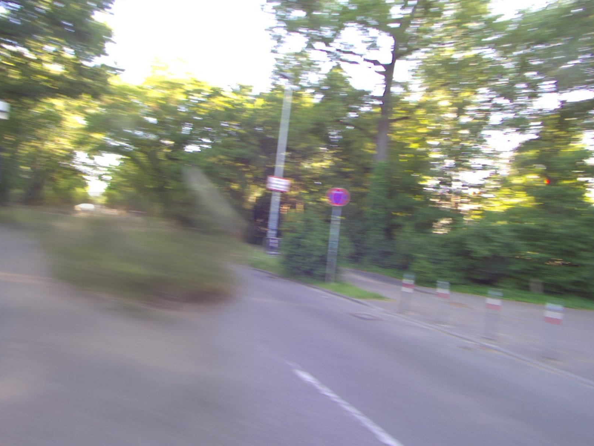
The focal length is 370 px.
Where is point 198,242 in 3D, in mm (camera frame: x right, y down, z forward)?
(-3607, 679, 13324)

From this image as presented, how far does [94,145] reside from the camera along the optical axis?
36.9 m

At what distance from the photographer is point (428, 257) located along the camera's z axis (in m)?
16.6

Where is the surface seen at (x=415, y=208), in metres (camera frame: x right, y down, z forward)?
(6.28, -0.73, 19.79)

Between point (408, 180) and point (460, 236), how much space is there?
15.8 feet

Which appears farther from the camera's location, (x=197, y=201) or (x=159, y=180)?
(x=159, y=180)

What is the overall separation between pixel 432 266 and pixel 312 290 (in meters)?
7.23

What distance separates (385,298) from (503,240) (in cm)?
723

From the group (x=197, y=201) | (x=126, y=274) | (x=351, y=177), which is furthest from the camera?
(x=351, y=177)

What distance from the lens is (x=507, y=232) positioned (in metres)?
15.3

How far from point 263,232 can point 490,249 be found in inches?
980

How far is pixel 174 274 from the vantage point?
35.5 ft

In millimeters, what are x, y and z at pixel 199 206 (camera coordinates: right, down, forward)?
(-7538, -1235, 28099)

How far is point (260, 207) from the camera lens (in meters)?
39.8

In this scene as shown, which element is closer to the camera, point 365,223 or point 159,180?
point 365,223

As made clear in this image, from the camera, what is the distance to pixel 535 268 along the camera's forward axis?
1558 centimetres

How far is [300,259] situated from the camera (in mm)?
12859

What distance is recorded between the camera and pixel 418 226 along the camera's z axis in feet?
71.8

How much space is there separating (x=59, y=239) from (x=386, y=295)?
14.9 m

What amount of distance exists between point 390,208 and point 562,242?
7542 mm

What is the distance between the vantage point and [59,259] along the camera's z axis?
10344 millimetres

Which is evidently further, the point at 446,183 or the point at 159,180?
the point at 159,180

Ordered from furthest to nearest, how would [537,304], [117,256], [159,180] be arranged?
[159,180] → [537,304] → [117,256]
